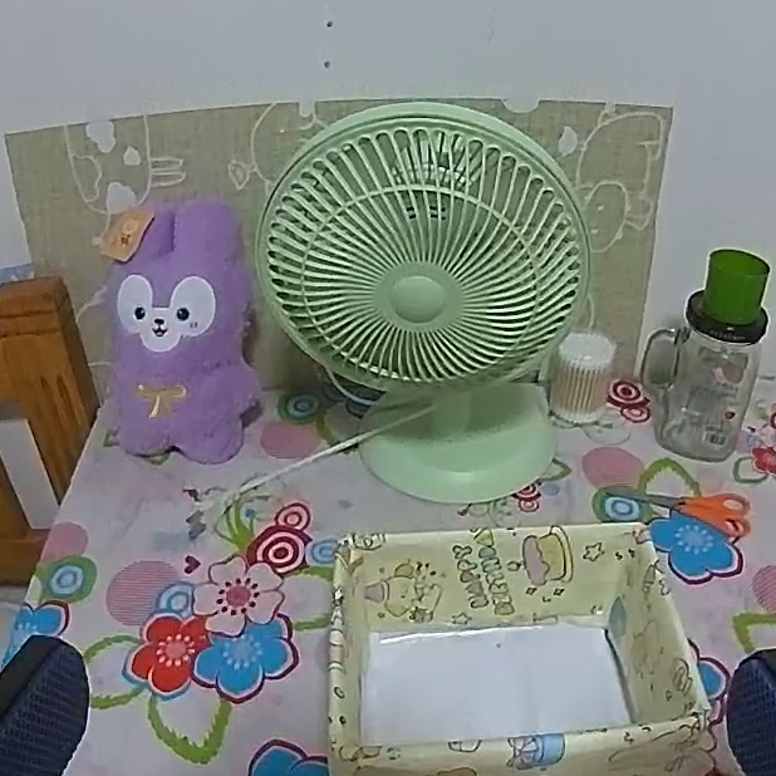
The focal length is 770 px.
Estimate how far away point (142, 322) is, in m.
0.625
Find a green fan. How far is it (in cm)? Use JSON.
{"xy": [425, 244], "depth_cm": 45.0}
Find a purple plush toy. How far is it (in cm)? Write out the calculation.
Position in the image: (180, 300)
Edge pixels: (172, 208), (191, 458)
Span in the image = sqrt((191 - 172)^2 + (458 - 208)^2) = 251 px
Physical span: about 22.2 cm
Distance from the camera = focal length * physical span / span in the image = 770 * 22.2 / 251 = 68.1 cm
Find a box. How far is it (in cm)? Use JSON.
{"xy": [543, 573], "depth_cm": 48.6}
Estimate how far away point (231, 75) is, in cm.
58.6
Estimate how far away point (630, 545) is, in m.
0.476
